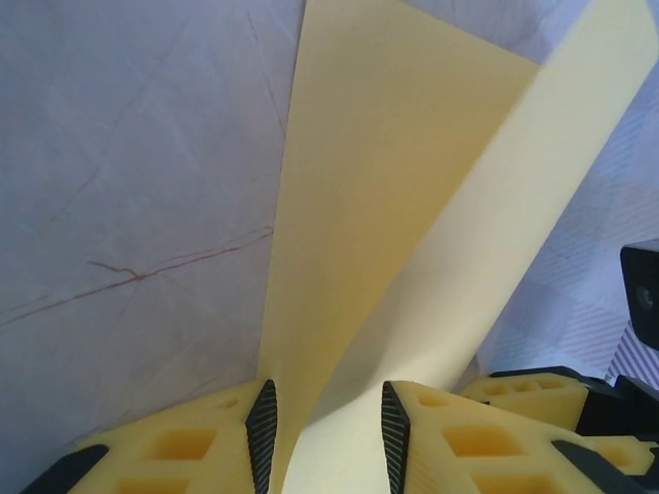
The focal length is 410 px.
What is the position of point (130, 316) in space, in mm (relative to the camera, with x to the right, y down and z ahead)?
(-31, 11, 65)

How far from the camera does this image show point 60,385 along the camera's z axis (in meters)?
0.061

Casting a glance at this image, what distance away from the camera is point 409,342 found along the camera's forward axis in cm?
12.6

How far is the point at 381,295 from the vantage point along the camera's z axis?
0.351 ft

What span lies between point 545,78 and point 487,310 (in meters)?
0.088

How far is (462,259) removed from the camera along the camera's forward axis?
0.133 meters

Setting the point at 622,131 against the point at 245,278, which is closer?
the point at 245,278

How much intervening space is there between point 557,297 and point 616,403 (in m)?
0.084

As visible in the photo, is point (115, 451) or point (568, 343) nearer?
point (115, 451)

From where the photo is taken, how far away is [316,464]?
0.374ft

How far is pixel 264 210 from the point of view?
76 mm

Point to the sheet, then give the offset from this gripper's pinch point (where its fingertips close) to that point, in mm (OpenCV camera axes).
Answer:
(391, 206), offset (16, -45, 5)

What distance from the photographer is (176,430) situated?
0.069 meters

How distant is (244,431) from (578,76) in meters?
0.164

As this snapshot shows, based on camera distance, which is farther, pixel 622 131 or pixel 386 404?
pixel 622 131

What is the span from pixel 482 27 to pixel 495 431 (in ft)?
0.311

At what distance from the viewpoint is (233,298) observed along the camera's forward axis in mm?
78

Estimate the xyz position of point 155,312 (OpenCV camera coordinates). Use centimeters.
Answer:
(-2.8, 1.1, 6.8)
